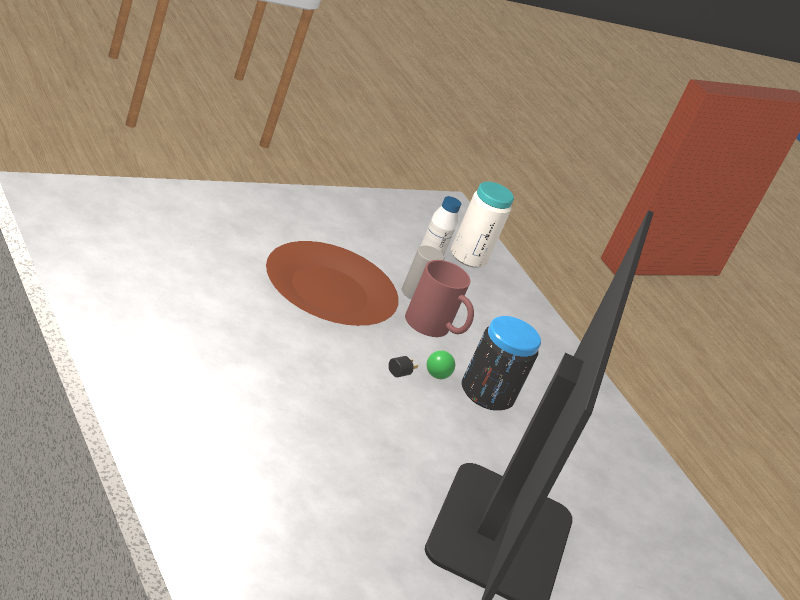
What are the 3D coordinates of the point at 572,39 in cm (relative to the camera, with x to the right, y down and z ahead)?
(66.6, -100.5, 547.2)

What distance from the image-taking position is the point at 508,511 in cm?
180.6

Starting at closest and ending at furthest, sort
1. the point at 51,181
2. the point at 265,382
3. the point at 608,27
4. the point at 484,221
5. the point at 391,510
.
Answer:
the point at 391,510 < the point at 265,382 < the point at 51,181 < the point at 484,221 < the point at 608,27

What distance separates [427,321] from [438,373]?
4.75 inches

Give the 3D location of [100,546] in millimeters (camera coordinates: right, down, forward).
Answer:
(-269, 221, 1273)

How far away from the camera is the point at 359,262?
89.07 inches

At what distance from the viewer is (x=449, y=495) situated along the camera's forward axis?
6.160 ft

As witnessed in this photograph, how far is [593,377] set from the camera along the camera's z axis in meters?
1.515

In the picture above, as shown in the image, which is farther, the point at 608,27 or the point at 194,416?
the point at 608,27

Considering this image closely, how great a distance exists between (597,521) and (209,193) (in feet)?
2.732

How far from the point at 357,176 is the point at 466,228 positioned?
65.63 inches

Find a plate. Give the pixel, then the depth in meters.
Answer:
(332,283), 2.208 meters

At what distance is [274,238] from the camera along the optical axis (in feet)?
7.429

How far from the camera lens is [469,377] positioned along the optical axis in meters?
2.078

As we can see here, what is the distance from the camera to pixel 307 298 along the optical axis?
2.151 meters

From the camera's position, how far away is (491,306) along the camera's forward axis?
2.320 meters

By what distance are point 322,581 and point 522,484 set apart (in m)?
0.283

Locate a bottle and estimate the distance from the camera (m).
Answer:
[442,225], 2.335 m

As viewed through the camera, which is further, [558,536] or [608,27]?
[608,27]
